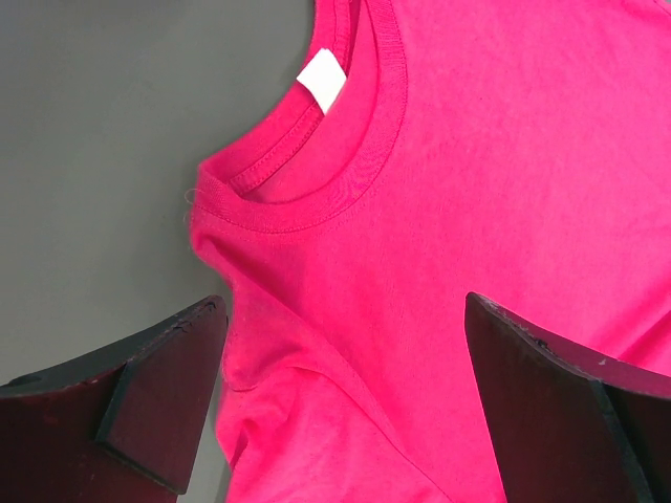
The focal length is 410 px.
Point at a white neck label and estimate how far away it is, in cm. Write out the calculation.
Location: (322, 75)
Endpoints: (310, 61), (337, 94)
Span in pixels = √((337 - 310)² + (94 - 61)²) = 43 px
Actual span ≈ 2.4 cm
Distance = focal length · actual span / span in pixels = 410 · 2.4 / 43 = 22.9 cm
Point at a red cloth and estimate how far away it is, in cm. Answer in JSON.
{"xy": [488, 156], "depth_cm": 27.7}
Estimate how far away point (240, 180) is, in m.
0.229
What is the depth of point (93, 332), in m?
0.208
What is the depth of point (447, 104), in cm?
27.0
